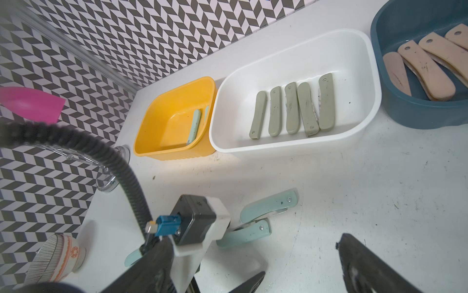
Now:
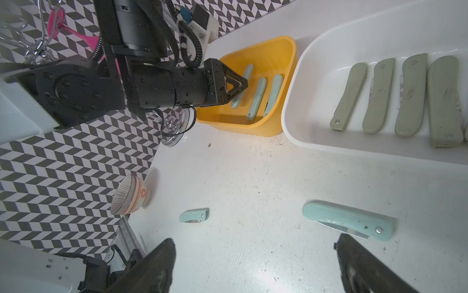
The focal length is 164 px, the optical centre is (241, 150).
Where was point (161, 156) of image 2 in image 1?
[98, 205]
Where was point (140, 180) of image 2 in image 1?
[69, 238]
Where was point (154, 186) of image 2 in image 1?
[90, 242]
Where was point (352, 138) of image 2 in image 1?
[264, 142]
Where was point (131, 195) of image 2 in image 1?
[55, 260]
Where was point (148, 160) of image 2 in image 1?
[81, 215]
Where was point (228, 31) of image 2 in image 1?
[164, 76]
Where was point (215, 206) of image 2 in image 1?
hidden
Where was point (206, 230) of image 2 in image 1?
hidden
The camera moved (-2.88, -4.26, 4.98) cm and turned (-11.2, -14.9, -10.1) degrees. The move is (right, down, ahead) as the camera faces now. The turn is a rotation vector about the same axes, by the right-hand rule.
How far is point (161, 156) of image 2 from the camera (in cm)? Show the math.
Same point in image 1: (98, 205)
Lens distortion: small
With the camera's turn undone = (98, 205) rotated by (11.2, 14.9, 10.1) degrees = (160, 148)
Parallax in y = 148 - 156 = -8 px, too small to triangulate
Depth ~ 59.1 cm
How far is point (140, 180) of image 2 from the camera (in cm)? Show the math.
Same point in image 1: (69, 238)
Lens distortion: small, but non-square pixels can throw off triangulation
Depth ~ 51.5 cm
